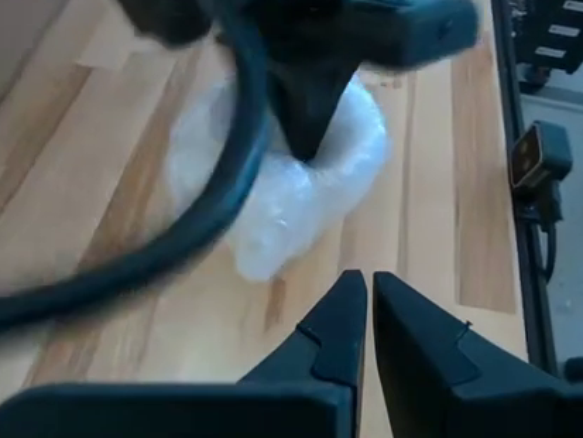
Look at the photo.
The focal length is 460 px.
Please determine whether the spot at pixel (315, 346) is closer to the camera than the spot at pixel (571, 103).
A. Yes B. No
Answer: A
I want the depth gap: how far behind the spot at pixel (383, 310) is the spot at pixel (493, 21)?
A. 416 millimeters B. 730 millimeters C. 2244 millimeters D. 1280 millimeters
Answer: A
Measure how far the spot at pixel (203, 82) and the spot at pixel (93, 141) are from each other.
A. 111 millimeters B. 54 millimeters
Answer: A
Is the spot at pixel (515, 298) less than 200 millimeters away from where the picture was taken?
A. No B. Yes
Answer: A
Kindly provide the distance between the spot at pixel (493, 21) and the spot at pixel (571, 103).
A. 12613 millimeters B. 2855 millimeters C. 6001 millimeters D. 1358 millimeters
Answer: D
